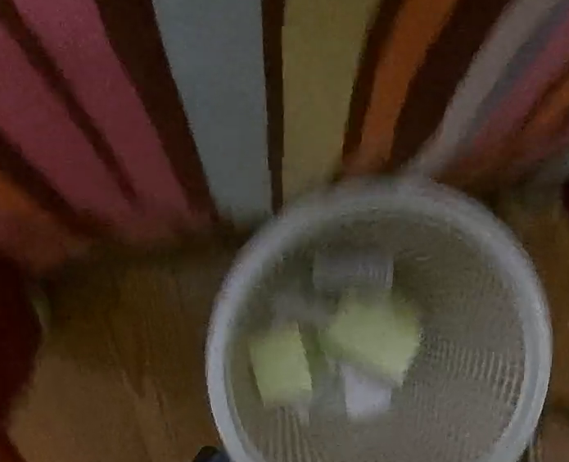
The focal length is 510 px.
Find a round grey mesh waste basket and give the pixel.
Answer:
[472,422]

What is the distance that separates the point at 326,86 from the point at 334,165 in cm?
8.5

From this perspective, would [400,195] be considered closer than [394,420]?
Yes

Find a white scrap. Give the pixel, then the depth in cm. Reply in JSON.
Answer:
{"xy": [366, 401], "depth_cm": 52.1}

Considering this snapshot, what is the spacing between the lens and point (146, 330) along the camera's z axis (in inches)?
21.09

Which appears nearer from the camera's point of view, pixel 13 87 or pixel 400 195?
pixel 13 87

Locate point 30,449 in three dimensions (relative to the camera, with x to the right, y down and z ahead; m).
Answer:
(-0.315, 0.232, 0.501)

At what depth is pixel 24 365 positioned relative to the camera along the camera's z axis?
1.102ft

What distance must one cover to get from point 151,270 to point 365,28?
436 mm

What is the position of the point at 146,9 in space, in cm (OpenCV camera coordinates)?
(-4.1, -6.2, 12.7)

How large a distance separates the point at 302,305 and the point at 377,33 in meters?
0.32

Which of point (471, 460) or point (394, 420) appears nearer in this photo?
point (471, 460)

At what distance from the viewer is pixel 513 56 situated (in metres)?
0.18

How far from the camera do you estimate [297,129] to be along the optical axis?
22.0 cm

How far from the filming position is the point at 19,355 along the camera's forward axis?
1.070 ft

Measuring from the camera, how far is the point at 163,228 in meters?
0.30

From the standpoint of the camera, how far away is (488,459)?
0.33m

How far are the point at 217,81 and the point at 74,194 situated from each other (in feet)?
0.31

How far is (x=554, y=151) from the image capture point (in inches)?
12.45
